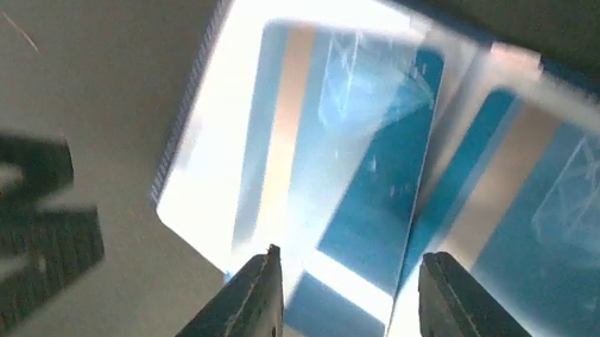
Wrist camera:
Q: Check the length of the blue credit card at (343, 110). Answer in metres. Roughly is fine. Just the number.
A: 0.08
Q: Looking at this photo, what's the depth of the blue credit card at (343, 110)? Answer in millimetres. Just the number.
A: 123
